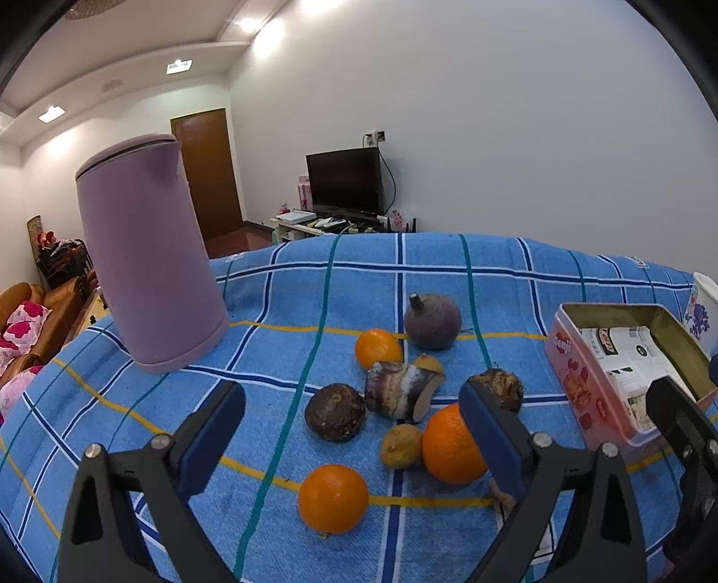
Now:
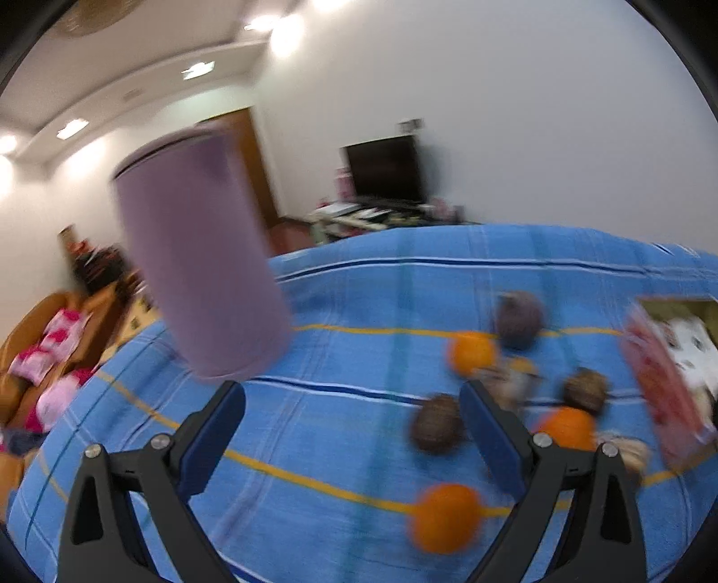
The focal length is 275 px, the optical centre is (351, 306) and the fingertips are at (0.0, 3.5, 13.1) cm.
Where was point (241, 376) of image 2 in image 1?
[176, 364]
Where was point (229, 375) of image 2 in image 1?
[165, 362]
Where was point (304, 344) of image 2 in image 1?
[234, 338]
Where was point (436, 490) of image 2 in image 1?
[321, 471]
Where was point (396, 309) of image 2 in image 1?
[318, 309]
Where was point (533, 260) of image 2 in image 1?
[460, 267]
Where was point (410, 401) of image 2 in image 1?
[315, 391]
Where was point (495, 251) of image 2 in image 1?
[421, 257]
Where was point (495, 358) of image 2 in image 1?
[405, 356]
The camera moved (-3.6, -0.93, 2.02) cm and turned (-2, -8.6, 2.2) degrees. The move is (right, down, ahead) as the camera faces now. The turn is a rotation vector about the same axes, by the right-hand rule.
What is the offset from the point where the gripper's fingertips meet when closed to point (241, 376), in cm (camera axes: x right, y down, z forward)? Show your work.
Match in image 1: (176, 364)
Lens distortion: too large to triangulate
Depth by eye ≈ 23.7 cm
Right of the camera ≈ -10.3 cm
Down from the camera ≈ 6.5 cm
From the fingertips = (right, down, depth) − fingertips = (-10.3, 6.5, 23.7) − (0.0, 3.5, 13.1) = (-10.3, 3.0, 10.6) cm
Between the fingers? no
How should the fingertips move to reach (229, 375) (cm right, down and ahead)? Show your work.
Match in image 1: (165, 362)
Lens distortion: too large to triangulate
Depth by eye ≈ 23.3 cm
Right of the camera ≈ -11.4 cm
Down from the camera ≈ 6.4 cm
From the fingertips = (right, down, depth) − fingertips = (-11.4, 6.4, 23.3) − (0.0, 3.5, 13.1) = (-11.4, 2.9, 10.2) cm
Between the fingers? no
